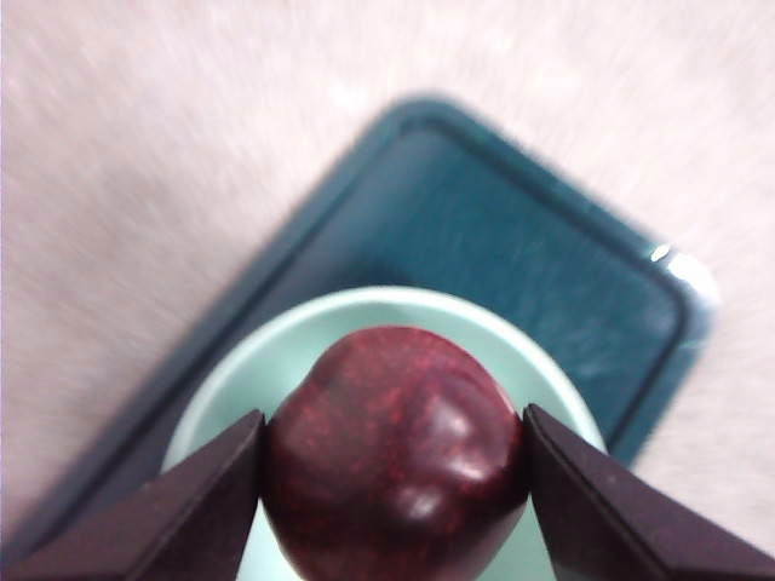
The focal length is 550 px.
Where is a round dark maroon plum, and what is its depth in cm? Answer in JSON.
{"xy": [396, 478], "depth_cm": 10.3}
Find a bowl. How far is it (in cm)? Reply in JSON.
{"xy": [270, 362], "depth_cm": 16.6}
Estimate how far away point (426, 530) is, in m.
0.102
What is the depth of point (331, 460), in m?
0.106
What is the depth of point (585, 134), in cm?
25.1
